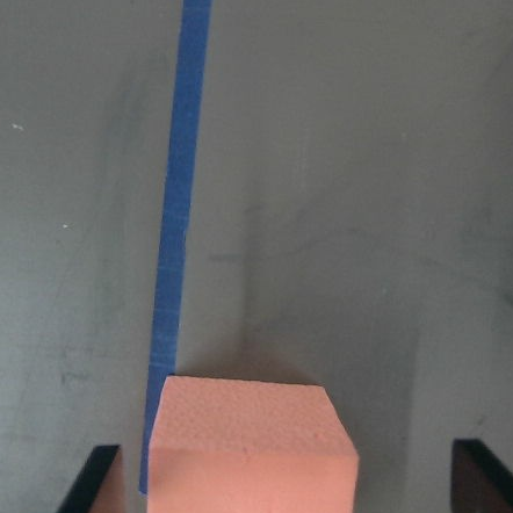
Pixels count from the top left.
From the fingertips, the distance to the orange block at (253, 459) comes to 0.7 inches.
